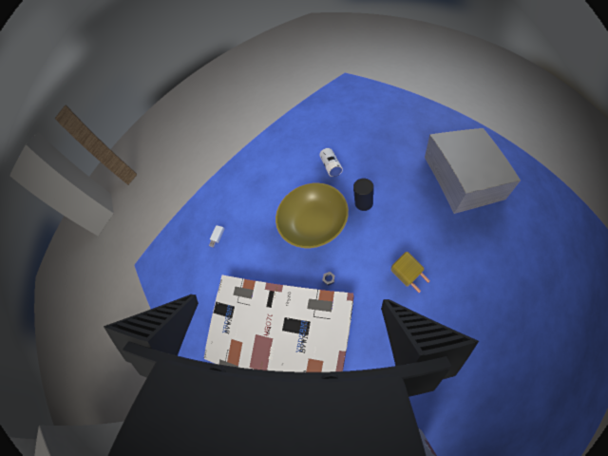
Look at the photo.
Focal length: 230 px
dist the book seen at (278, 327) to the point at (541, 297)?
[A] 296 cm
[B] 80 cm
[C] 42 cm
[D] 154 cm
Answer: C
Range to the bowl seen at (312, 215)?
[A] 59 cm
[B] 36 cm
Answer: B
Looking at this photo, would you say the nut seen at (326, 275) is nearer to the camera than the plug seen at (408, 270)?
[A] Yes
[B] No
Answer: B
Do you think the point at (276, 89) or the box seen at (469, 168) is closer to the camera?
[A] the point at (276, 89)
[B] the box seen at (469, 168)
Answer: B
Camera-to-cylinder seen at (363, 194) range?
[A] 121 cm
[B] 61 cm
[C] 31 cm
Answer: C
Say which is more distant from the camera: the book seen at (278, 327) or the battery seen at (331, 162).
[A] the battery
[B] the book
Answer: A
